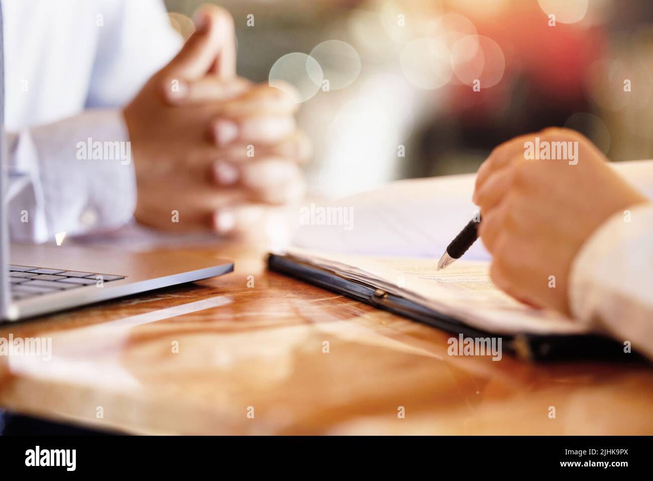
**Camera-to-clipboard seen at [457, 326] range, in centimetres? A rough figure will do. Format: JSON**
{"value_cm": 45}

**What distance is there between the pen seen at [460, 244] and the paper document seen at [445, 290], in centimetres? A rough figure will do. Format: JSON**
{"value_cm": 7}

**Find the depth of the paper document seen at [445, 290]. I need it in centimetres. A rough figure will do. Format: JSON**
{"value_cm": 50}

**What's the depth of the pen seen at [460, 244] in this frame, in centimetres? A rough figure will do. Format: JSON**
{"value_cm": 56}

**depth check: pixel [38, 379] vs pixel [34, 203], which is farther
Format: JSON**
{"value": "pixel [34, 203]"}

